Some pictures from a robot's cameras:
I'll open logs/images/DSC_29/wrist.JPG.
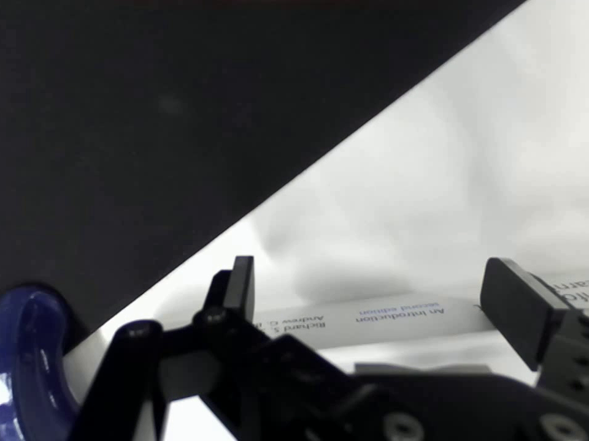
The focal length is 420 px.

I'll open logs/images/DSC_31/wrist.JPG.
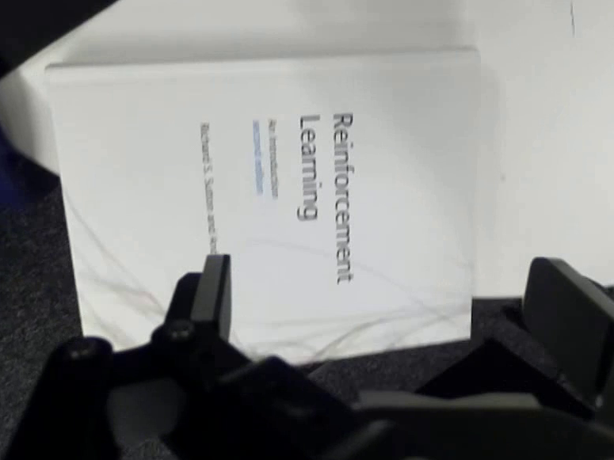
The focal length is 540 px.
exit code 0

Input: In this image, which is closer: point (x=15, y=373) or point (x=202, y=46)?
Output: Of point (x=15, y=373) and point (x=202, y=46), the one in front from the camera's view is point (x=202, y=46).
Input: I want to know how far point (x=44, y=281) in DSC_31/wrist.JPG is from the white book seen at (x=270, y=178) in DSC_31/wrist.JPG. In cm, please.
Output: Between point (x=44, y=281) in DSC_31/wrist.JPG and the white book seen at (x=270, y=178) in DSC_31/wrist.JPG, the distance is 87.6 cm.
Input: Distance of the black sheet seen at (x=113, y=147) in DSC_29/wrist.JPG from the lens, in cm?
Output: Looking through the camera, the black sheet seen at (x=113, y=147) in DSC_29/wrist.JPG is about 16.8 cm away.
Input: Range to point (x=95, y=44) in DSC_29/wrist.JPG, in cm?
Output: Point (x=95, y=44) in DSC_29/wrist.JPG is at a depth of 16.1 cm.
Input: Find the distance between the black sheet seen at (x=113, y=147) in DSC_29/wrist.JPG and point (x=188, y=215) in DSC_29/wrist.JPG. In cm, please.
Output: Straight-line distance, the black sheet seen at (x=113, y=147) in DSC_29/wrist.JPG to point (x=188, y=215) in DSC_29/wrist.JPG: 4.1 cm.
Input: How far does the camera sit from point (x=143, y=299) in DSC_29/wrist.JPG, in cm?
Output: Point (x=143, y=299) in DSC_29/wrist.JPG is at a depth of 18.1 cm.
